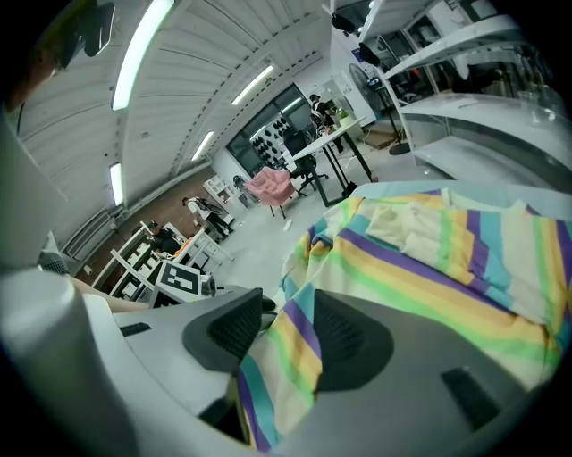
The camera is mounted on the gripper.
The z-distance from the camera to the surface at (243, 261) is 2.11 metres.
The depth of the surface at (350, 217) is 0.26 metres.
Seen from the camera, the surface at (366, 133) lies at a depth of 2.85 metres.
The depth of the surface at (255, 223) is 3.15 metres.
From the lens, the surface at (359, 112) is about 2.85 metres away.
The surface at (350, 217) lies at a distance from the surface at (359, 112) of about 4.47 metres.
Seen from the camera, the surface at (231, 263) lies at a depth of 2.33 metres.
